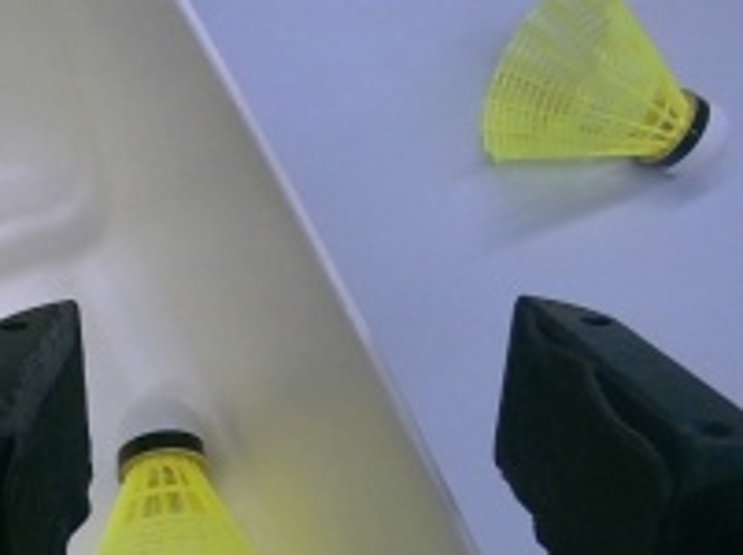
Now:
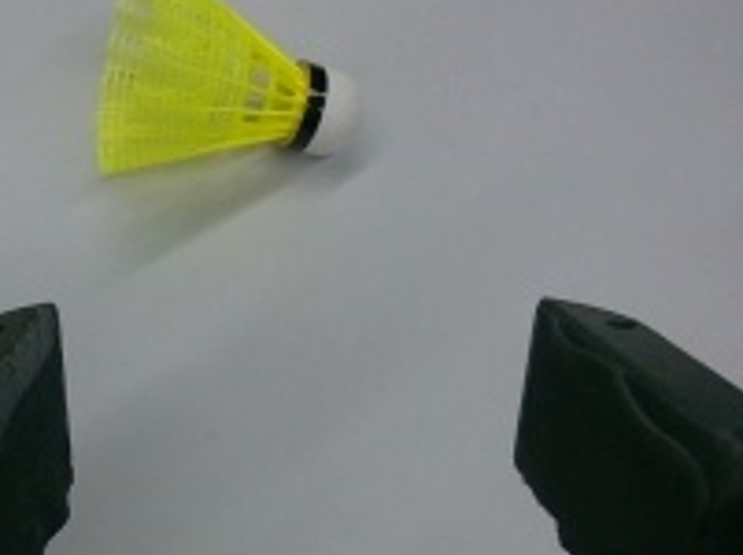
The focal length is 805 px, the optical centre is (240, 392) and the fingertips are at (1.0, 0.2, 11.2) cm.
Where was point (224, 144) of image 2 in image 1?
[598, 152]
